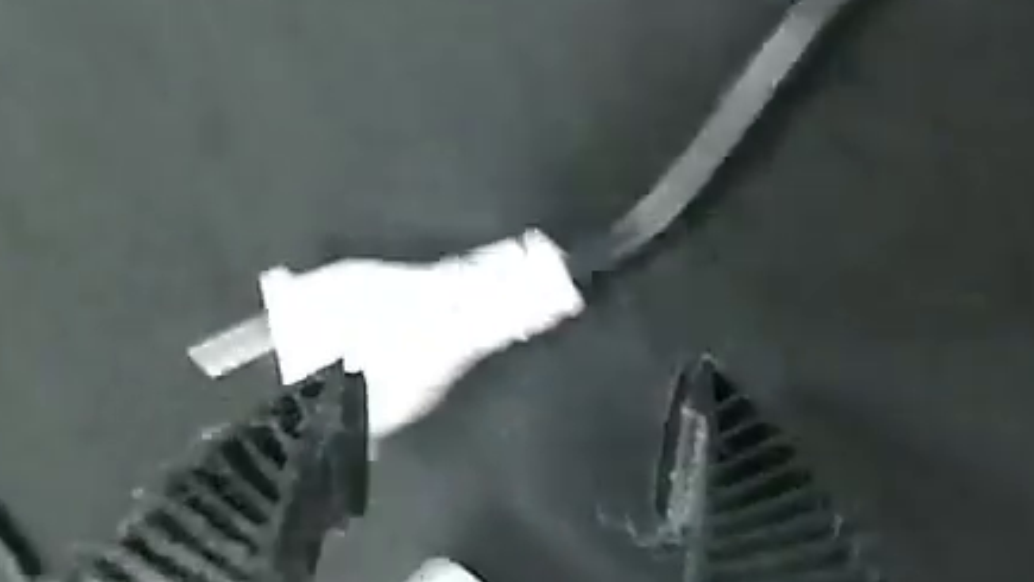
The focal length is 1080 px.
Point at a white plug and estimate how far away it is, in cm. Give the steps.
Pixel: (407, 324)
Edges: (377, 263), (401, 425)
Apparent span = √((401 − 377)² + (425 − 263)²) = 164 px
Actual span ≈ 2.4 cm
Distance = focal length × actual span / apparent span = 1080 × 2.4 / 164 = 15.8 cm
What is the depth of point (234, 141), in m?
0.16
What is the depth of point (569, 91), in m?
0.14
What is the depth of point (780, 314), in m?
0.14
